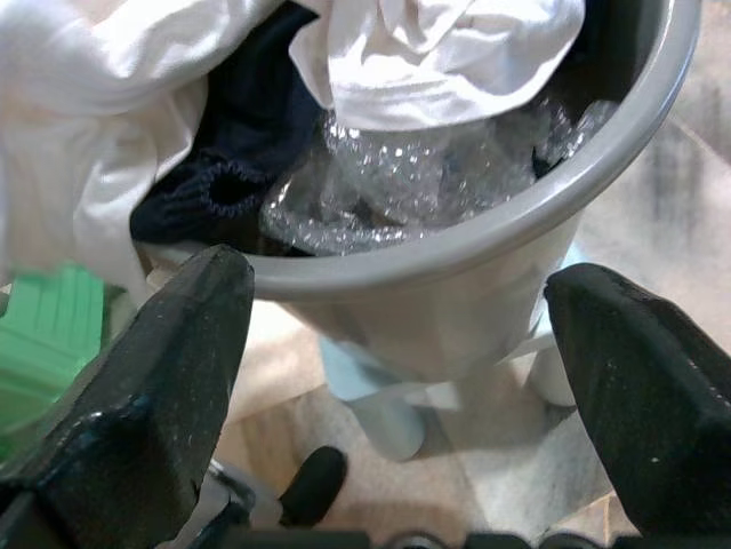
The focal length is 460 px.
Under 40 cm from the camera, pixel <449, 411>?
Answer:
no
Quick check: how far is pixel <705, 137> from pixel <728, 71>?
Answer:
~16.4 cm
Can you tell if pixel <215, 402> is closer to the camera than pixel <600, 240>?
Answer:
yes
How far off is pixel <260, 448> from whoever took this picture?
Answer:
~78.3 cm
